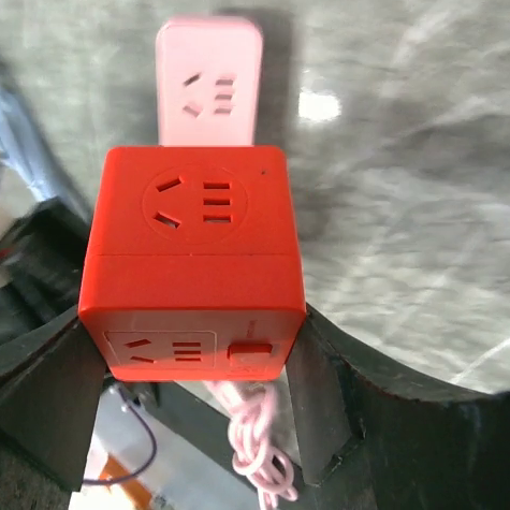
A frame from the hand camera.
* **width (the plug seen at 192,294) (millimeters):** 59
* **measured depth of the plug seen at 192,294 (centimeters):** 11.1
